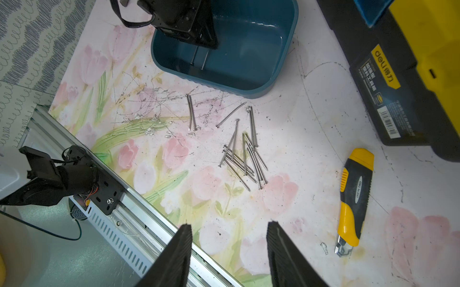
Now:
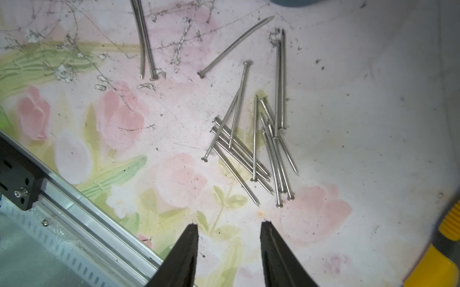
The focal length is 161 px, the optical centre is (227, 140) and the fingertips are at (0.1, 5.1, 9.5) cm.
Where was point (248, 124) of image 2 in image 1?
[240, 147]
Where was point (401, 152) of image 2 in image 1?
[312, 153]
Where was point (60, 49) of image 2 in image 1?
[150, 121]
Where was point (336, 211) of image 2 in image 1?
[290, 189]
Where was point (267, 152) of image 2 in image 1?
[251, 160]
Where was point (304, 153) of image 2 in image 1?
[268, 159]
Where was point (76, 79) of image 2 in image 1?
[155, 133]
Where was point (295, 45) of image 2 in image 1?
[257, 111]
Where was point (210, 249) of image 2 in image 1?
[224, 227]
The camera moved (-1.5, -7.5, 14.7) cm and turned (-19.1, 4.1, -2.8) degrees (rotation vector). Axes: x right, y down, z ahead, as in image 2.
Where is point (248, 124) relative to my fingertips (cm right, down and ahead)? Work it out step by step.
Match in image 1: (240, 147)
Lens distortion: small
With the camera's turn undone = (240, 147) rotated by (19.1, -4.1, 2.8) degrees = (230, 92)
Parallax in y = 92 - 124 = -32 px
Pixels from centre = 92 - 140 = -48 px
Depth = (focal length * move down - pixels from centre * move ahead) / parallax = (161 * (-7.5) - (-48) * 14.7) / (-32) = (-1207.5 - (-705.6)) / (-32) = -501.9 / (-32) = 15.7 cm
Right of the camera ~ 2.0 cm
Down from the camera ~ -1.4 cm
From the fingertips = (right, down, depth) - fingertips = (2.0, -1.4, 15.7) - (0.1, 5.1, 9.5) = (1.9, -6.5, 6.2) cm
Would closing now pinch that exact spot? no
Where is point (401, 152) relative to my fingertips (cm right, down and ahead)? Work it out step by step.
Match in image 1: (312, 153)
Lens distortion: small
With the camera's turn undone = (312, 153) rotated by (19.1, -4.1, 2.8) degrees = (300, 103)
Parallax in x = 300 - 401 = -101 px
Pixels from centre = 300 - 227 = 73 px
Depth = (focal length * move right - pixels from centre * move ahead) / parallax = (161 * (-1.5) - 73 * 14.7) / (-101) = (-241.5 - 1073.1) / (-101) = -1314.6 / (-101) = 13.0 cm
Right of the camera = (x - centre x) * depth / focal length = (401 - 227) * 13.0 / 161 = 14.0 cm
Down from the camera = (y - centre y) * depth / focal length = (152 - 140) * 13.0 / 161 = 1.0 cm
From the fingertips = (right, down, depth) - fingertips = (14.0, 1.0, 13.0) - (0.1, 5.1, 9.5) = (13.9, -4.1, 3.5) cm
Would closing now pinch that exact spot? no
